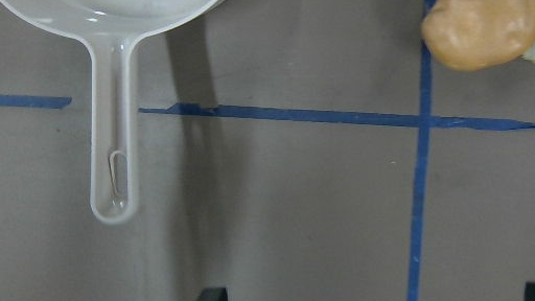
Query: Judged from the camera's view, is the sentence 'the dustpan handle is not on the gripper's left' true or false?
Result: false
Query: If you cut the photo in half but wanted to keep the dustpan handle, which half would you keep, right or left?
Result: left
